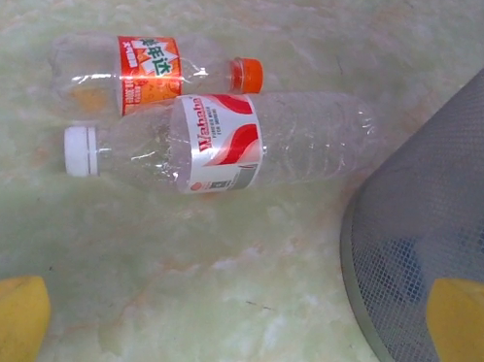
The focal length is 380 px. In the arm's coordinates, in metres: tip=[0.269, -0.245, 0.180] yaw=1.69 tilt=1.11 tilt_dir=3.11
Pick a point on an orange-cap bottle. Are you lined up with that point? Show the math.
Orange-cap bottle: at (145, 77)
Where the gripper would land if it went straight down: (159, 346)
Gap right in the image: about -0.035 m
Gap up in the image: about 0.158 m
Image right, in the arm's axes = (cos(yaw), sin(yaw)) = (cos(1.69), sin(1.69)) = (-0.119, 0.993)
Image up, in the arm's axes = (-sin(yaw), cos(yaw)) = (-0.993, -0.119)
Move = gap right * image right + gap up * image up = -0.035 * (-0.119, 0.993) + 0.158 * (-0.993, -0.119) = (-0.153, -0.054) m
Target = tip + move = (0.269, -0.245) + (-0.153, -0.054) = (0.116, -0.299) m
Length of the move = sqrt((-0.153)^2 + (-0.054)^2) = 0.162 m
Lined up (within 0.02 m)? 0.162 >= 0.02, so no
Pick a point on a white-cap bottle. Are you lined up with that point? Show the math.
White-cap bottle: at (223, 144)
Where the gripper would land if it went straight down: (159, 346)
Gap right in the image: about 0.019 m
Gap up in the image: about 0.109 m
Image right, in the arm's axes = (cos(yaw), sin(yaw)) = (cos(1.69), sin(1.69)) = (-0.119, 0.993)
Image up, in the arm's axes = (-sin(yaw), cos(yaw)) = (-0.993, -0.119)
Move = gap right * image right + gap up * image up = 0.019 * (-0.119, 0.993) + 0.109 * (-0.993, -0.119) = (-0.110, 0.006) m
Target = tip + move = (0.269, -0.245) + (-0.110, 0.006) = (0.159, -0.239) m
Length of the move = sqrt((-0.110)^2 + 0.006^2) = 0.110 m
Lined up (within 0.02 m)? 0.110 >= 0.02, so no
